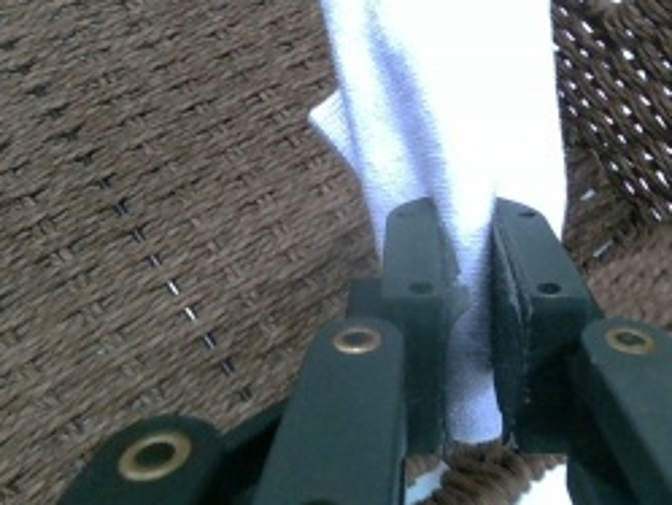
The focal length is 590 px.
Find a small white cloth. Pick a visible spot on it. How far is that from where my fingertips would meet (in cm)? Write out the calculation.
Where the fingertips would meet: pixel (455, 249), depth ≈ 11.4 cm
Small white cloth: pixel (438, 120), depth ≈ 10.5 cm
Ahead = object depth - fingertip depth = 10.5 - 11.4 = -0.9 cm
Right of the fingertips ≈ -0.4 cm
Down from the fingertips ≈ -2.4 cm
Total distance = √(ahead² + right² + down²) = √((-0.9)² + (-0.4)² + (-2.4)²) = 2.6 cm
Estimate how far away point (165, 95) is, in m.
0.241
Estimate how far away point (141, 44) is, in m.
0.242
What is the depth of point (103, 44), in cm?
23.9
